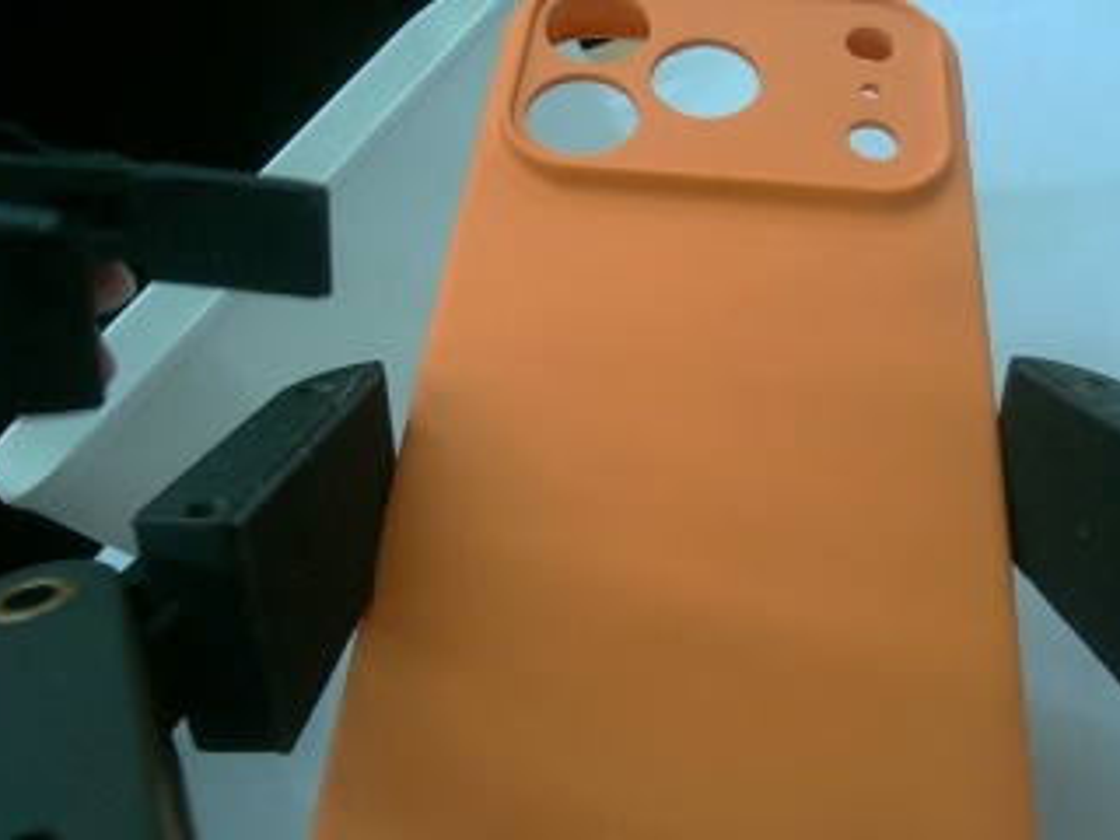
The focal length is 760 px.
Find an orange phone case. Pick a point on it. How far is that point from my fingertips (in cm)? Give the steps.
Where the fingertips would meet: at (699, 464), depth ≈ 11.2 cm
Orange phone case: at (687, 635), depth ≈ 8.3 cm
Forward = object depth - fingertip depth = 8.3 - 11.2 = -2.9 cm
Right of the fingertips ≈ -0.4 cm
Down from the fingertips ≈ 1.7 cm
Straight-line distance = √(forward² + right² + down²) = √((-2.9)² + (-0.4)² + 1.7²) = 3.4 cm
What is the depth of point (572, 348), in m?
0.090
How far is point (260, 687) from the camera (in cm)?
6.7
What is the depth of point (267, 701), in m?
0.067
